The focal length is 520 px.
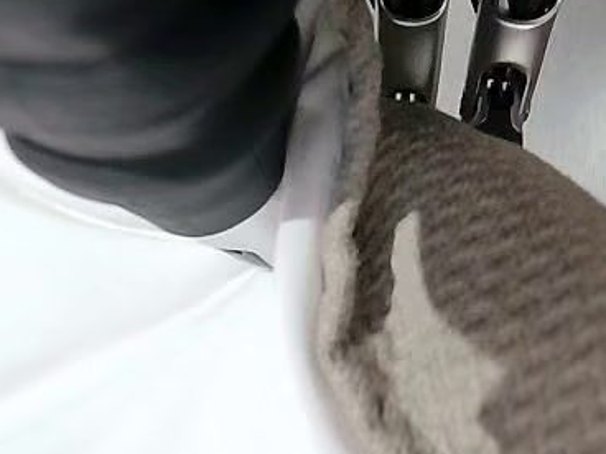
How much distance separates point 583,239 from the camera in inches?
2.77

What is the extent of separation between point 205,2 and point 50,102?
23 millimetres

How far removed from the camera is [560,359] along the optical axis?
0.203 feet

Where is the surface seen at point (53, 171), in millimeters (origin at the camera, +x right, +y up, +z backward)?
(-38, 8, -82)

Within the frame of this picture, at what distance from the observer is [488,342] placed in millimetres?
67

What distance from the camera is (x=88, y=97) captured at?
65mm

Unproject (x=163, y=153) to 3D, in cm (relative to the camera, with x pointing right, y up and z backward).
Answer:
(-2.0, 1.0, -7.6)

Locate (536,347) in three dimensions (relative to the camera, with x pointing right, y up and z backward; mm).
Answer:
(30, -15, -64)

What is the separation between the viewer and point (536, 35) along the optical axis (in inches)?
4.77

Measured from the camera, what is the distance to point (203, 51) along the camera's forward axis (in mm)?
63

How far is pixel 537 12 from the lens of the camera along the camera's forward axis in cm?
11.6

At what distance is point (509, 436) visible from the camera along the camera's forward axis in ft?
0.197

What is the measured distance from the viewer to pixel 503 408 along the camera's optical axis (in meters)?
0.062
